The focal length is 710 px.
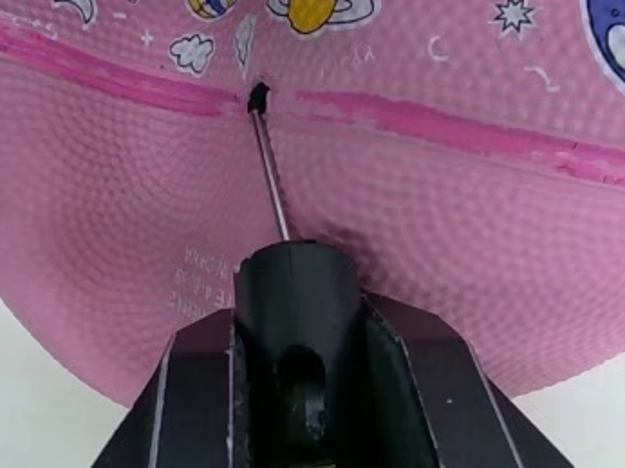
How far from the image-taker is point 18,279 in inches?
4.78

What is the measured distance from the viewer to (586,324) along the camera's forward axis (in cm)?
10.8

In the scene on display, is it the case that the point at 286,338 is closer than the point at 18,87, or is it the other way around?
the point at 286,338

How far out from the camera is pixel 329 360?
0.083 m

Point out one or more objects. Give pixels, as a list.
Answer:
- needle [268,159]

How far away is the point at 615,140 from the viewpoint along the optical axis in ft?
0.319

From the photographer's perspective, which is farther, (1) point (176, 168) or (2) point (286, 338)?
(1) point (176, 168)

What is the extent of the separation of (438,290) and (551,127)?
1.03 inches

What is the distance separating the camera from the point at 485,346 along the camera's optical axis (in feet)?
0.350

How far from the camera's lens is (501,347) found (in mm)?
107

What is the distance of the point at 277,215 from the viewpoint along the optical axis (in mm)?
106

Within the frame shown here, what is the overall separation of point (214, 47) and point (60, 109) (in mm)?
27

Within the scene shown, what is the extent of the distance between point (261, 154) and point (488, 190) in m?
0.033

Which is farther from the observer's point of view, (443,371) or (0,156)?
(0,156)

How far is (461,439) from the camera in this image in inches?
2.63

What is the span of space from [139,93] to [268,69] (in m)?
0.023

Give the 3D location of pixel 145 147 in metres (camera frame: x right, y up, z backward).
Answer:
(-0.028, 0.015, -0.118)

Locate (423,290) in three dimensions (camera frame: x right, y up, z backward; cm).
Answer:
(1.6, -0.8, -10.3)
